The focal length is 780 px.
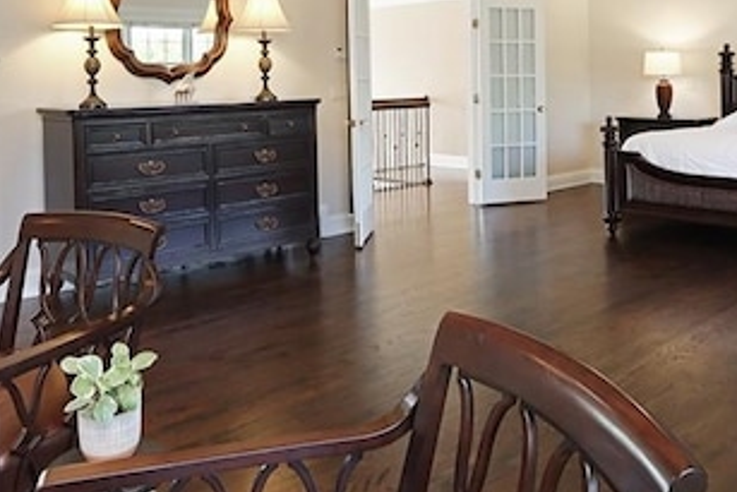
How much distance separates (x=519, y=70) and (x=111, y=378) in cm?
687

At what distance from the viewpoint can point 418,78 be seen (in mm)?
10952

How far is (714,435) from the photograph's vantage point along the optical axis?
2793 millimetres

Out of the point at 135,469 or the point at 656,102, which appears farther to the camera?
the point at 656,102

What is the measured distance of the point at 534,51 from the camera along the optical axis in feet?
25.7

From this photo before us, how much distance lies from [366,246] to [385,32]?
6.13 meters

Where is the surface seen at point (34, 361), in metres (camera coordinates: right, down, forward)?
(-0.70, 0.24, 1.69)

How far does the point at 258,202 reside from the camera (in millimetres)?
5276

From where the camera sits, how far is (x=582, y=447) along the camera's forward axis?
1.02 metres

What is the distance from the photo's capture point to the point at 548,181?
8.46 m

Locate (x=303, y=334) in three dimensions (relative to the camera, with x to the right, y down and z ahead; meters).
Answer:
(-0.32, 0.42, 3.91)

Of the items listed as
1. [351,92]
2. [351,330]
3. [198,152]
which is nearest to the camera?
[351,330]

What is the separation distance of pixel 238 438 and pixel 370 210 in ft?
11.7

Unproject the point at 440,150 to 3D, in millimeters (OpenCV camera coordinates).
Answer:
(1007, -1372, 10915)

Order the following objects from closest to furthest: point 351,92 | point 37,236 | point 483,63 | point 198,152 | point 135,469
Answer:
point 135,469, point 37,236, point 198,152, point 351,92, point 483,63

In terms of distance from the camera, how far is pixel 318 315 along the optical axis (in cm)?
422

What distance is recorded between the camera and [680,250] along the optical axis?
557cm

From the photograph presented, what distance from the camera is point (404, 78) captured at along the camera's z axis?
36.6 ft

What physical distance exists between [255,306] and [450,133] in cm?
687

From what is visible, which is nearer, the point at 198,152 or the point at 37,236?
the point at 37,236

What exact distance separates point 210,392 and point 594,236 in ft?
12.5

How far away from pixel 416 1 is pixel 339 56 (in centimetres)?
483

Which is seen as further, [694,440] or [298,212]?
[298,212]
